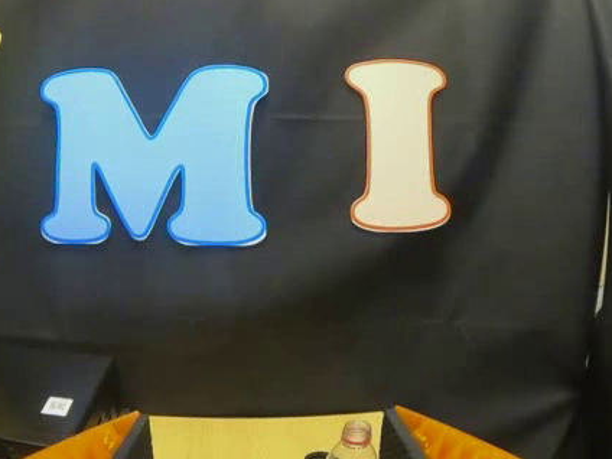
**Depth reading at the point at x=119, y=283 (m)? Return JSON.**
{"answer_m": 0.657}

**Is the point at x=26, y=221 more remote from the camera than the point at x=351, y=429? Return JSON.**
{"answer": true}

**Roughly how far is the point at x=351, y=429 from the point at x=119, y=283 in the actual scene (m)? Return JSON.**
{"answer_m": 0.431}

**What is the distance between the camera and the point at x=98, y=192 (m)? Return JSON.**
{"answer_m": 0.639}

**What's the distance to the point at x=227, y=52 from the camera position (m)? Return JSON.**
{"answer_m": 0.616}

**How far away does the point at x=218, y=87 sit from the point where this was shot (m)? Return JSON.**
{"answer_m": 0.625}

